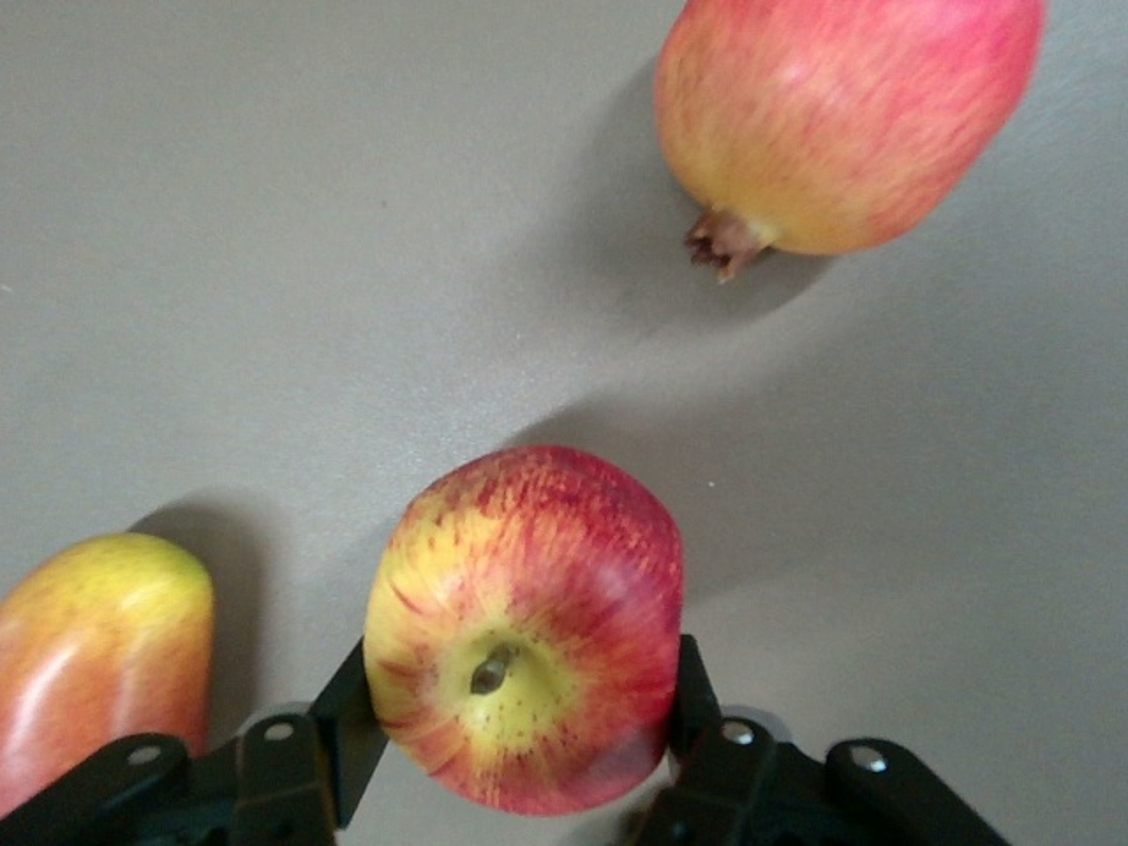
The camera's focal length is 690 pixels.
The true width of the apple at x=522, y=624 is 2 inches.
